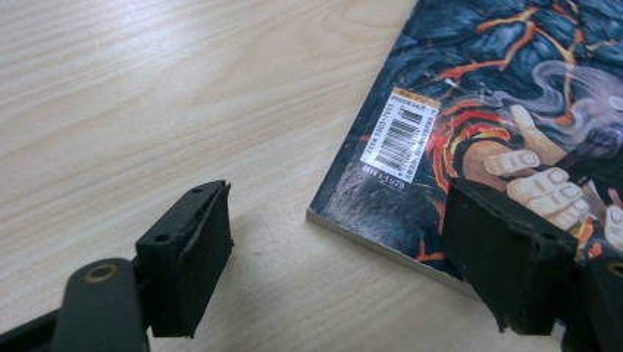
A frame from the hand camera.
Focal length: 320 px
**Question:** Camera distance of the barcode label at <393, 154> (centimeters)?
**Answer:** 10cm.

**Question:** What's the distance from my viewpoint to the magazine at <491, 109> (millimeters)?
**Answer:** 115mm.

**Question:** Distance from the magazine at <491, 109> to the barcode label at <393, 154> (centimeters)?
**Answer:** 4cm.

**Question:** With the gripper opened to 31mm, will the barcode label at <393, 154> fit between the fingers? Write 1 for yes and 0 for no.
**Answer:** 1

